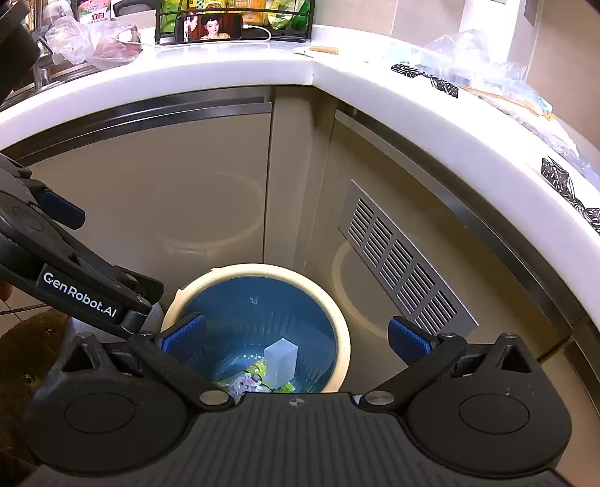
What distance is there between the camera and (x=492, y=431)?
37 mm

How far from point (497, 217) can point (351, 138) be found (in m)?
0.210

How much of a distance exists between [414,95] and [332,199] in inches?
8.80

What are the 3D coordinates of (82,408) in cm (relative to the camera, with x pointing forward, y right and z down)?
(4.1, -4.7, 3.5)

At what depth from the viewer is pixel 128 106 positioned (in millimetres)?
257

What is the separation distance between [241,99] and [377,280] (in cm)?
30.6

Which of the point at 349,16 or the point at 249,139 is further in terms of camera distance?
the point at 349,16

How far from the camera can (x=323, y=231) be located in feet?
1.551

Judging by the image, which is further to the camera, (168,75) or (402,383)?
(168,75)

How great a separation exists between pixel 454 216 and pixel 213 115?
31.6cm

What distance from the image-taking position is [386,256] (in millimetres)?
337

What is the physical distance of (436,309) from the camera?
27.4 centimetres

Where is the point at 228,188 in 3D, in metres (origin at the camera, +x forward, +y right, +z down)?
(0.434, -0.110, -0.102)

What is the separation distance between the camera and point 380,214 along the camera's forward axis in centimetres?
32.4

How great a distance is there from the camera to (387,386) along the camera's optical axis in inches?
2.45

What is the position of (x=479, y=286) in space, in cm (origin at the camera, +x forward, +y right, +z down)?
(21.5, 16.5, 3.1)

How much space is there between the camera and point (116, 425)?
0.040m

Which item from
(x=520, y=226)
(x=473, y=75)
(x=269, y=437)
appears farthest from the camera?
(x=473, y=75)

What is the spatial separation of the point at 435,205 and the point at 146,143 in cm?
34.8

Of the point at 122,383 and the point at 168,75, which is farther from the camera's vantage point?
the point at 168,75

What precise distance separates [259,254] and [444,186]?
16.07 inches

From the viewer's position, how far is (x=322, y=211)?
0.454 metres

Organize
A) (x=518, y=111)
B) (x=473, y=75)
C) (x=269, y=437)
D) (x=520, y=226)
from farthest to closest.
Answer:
1. (x=473, y=75)
2. (x=518, y=111)
3. (x=520, y=226)
4. (x=269, y=437)
